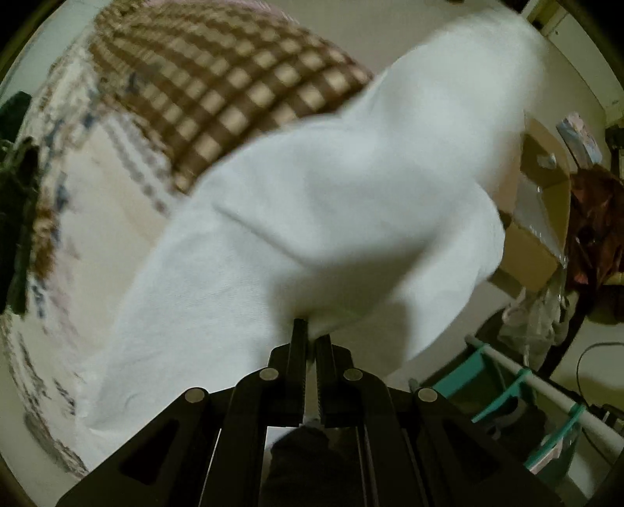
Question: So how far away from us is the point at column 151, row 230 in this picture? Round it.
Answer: 15 cm

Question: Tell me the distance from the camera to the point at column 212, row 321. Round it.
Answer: 15 cm

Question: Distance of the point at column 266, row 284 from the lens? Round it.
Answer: 14 cm

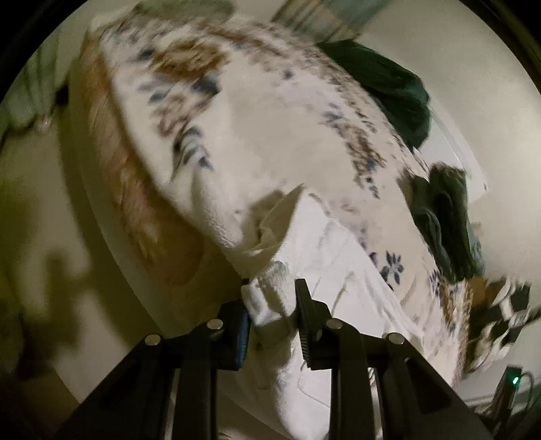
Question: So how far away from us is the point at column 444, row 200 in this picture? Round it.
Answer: 39 cm

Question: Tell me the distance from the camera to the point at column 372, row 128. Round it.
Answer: 55 cm

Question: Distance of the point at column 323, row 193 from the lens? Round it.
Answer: 26 cm

